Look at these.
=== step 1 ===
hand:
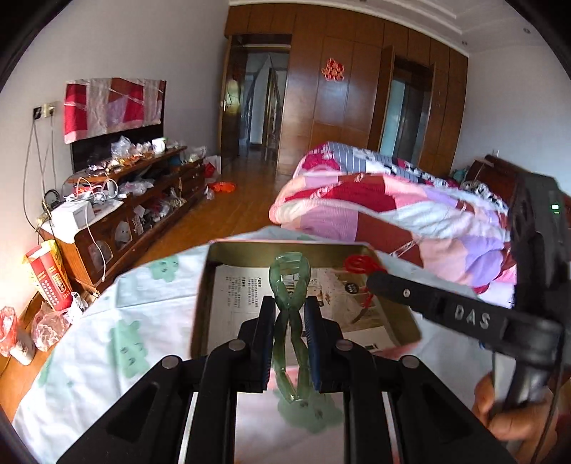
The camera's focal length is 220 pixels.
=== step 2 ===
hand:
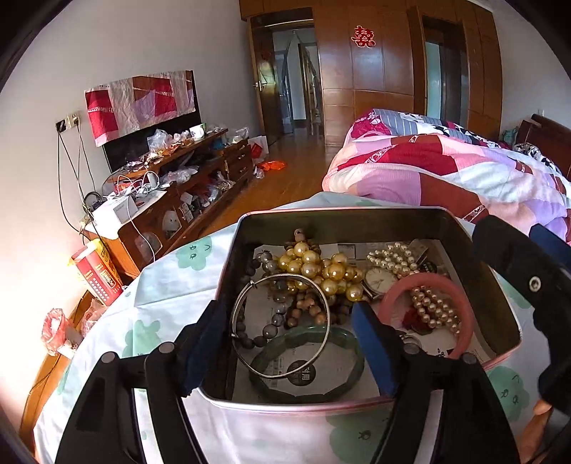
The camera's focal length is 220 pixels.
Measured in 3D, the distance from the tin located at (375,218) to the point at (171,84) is 1.70 meters.
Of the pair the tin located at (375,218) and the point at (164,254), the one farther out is the point at (164,254).
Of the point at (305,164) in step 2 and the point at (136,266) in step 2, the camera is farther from the point at (305,164) in step 2.
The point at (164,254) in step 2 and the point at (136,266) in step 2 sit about 0.19 meters from each other.
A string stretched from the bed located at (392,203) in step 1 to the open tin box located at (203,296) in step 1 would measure 0.68 meters.
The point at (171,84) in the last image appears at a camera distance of 1.08 meters.
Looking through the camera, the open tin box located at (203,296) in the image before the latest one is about 0.19 meters away.
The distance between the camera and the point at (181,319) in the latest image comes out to 0.16 meters.
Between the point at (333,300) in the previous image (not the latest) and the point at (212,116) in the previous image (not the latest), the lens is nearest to the point at (333,300) in the previous image (not the latest).
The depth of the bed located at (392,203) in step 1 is 0.68 meters.
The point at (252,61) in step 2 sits 2.09 meters from the camera.
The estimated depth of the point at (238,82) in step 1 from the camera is 2.69 meters.
